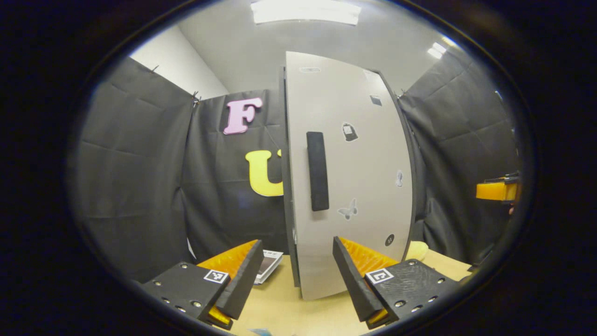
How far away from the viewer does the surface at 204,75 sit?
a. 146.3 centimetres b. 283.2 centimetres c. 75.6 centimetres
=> a. 146.3 centimetres
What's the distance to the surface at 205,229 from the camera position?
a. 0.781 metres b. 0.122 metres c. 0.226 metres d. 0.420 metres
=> a. 0.781 metres
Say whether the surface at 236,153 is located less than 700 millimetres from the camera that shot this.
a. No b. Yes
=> a. No
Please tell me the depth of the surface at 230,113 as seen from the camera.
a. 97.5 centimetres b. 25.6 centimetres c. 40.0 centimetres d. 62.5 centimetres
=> a. 97.5 centimetres
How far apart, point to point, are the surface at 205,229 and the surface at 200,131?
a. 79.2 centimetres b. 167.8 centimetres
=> a. 79.2 centimetres
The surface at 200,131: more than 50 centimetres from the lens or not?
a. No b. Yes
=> b. Yes
